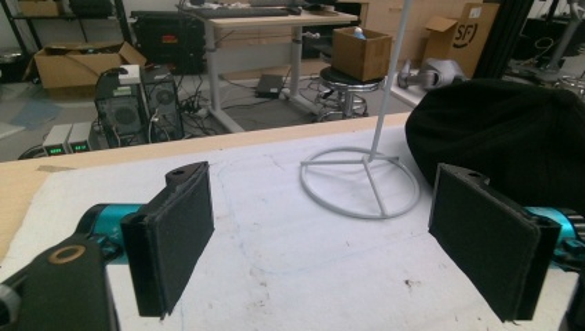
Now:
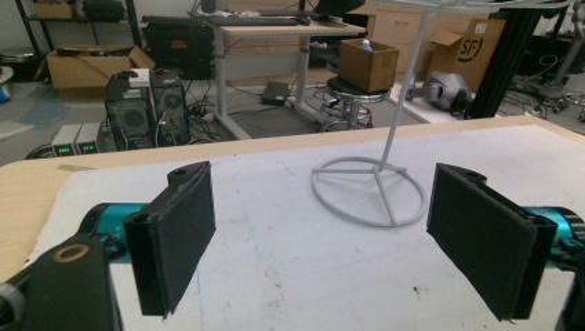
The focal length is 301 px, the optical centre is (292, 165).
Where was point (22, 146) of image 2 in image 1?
[14, 148]
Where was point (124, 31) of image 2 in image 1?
[113, 27]
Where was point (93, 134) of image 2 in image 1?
[84, 133]
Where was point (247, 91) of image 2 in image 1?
[241, 85]
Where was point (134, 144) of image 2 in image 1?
[127, 142]
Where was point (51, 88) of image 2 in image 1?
[41, 88]
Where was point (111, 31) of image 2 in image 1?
[99, 27]
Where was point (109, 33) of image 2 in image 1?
[98, 30]
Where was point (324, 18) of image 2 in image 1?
[316, 7]
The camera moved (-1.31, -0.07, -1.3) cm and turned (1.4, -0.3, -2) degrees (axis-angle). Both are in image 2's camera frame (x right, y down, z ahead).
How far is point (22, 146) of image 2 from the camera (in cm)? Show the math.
Same point in image 1: (14, 148)
Lens distortion: small
With the camera's turn undone = (14, 148) rotated by (-1.4, 0.3, 2) degrees = (18, 146)
Disparity in x = 18 - 22 = -4 px, too small to triangulate
Estimated depth ~ 161.4 cm
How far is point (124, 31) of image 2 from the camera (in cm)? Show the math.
Same point in image 1: (113, 27)
Lens distortion: small
With the camera's turn undone = (113, 27) rotated by (-1.4, 0.3, 2) degrees = (122, 30)
Disparity in x = 122 - 124 = -2 px, too small to triangulate
Estimated depth ~ 265.7 cm
